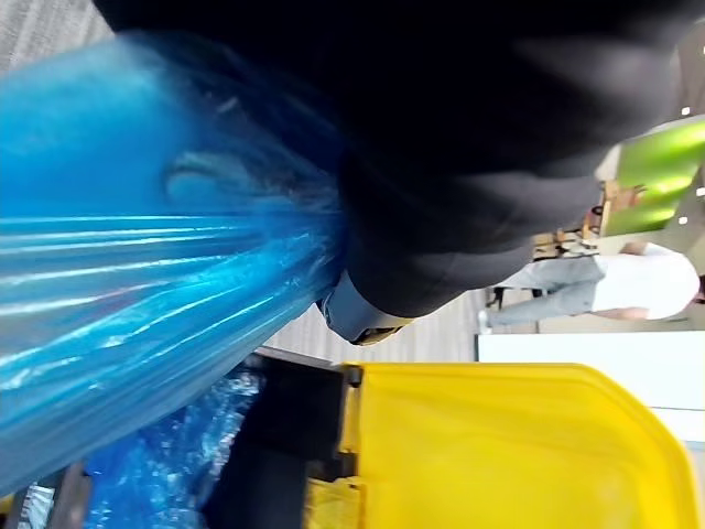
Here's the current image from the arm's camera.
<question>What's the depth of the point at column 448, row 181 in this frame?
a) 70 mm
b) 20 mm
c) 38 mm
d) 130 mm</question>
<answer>a</answer>
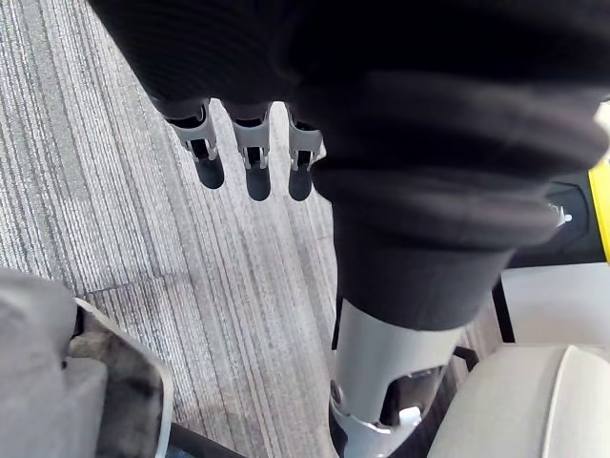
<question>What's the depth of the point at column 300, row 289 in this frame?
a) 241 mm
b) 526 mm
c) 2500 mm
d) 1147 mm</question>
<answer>b</answer>
